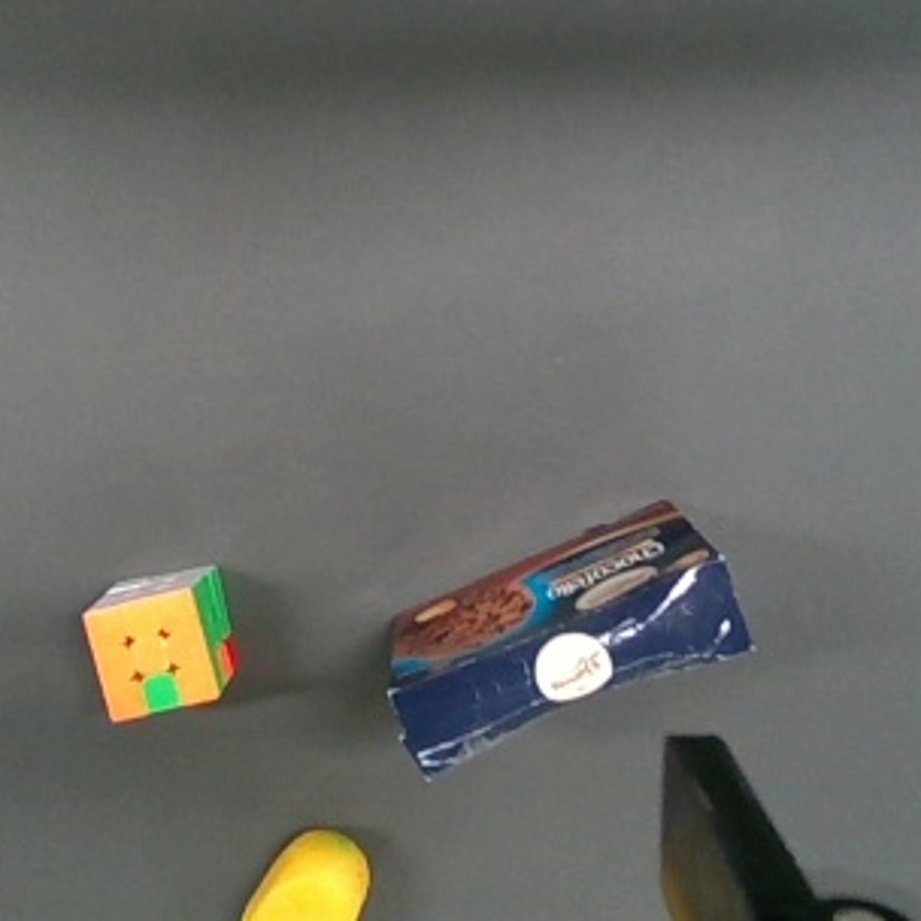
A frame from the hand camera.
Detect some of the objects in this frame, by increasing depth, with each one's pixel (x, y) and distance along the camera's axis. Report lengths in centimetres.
- blue cookie box: [449, 713], 50.9 cm
- colorful puzzle cube: [159, 643], 55.7 cm

